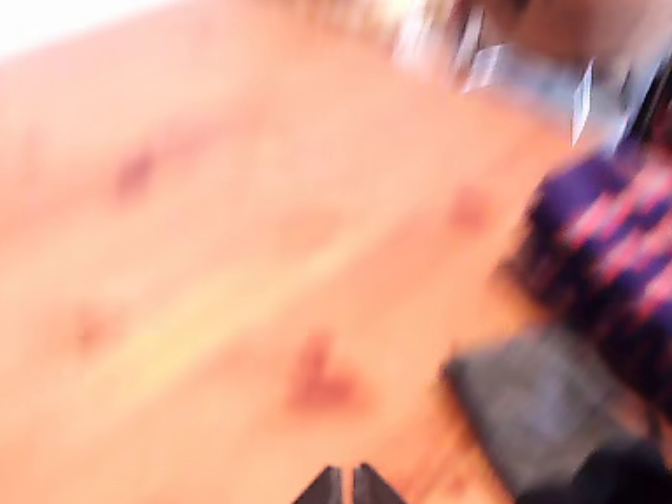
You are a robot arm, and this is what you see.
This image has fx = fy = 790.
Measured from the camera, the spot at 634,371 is 43cm away.
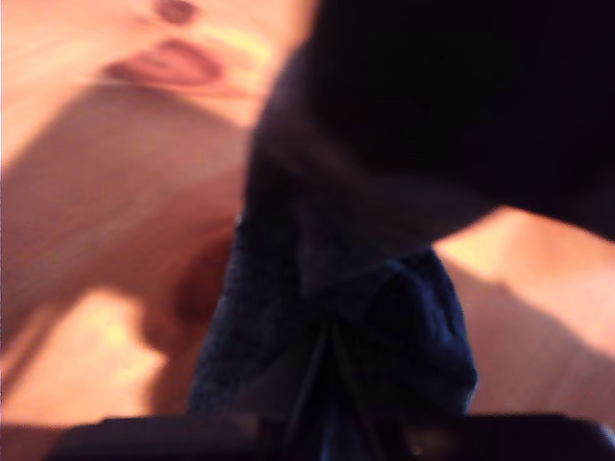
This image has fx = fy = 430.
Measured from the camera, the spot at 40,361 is 11cm away.
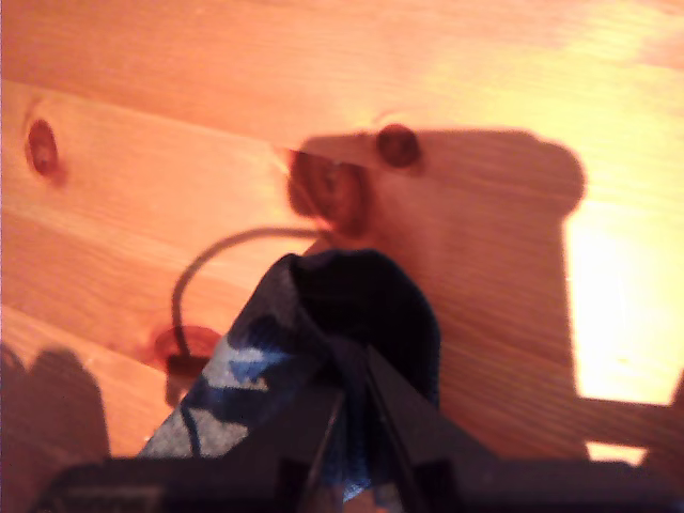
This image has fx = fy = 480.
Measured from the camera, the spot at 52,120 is 20cm away.
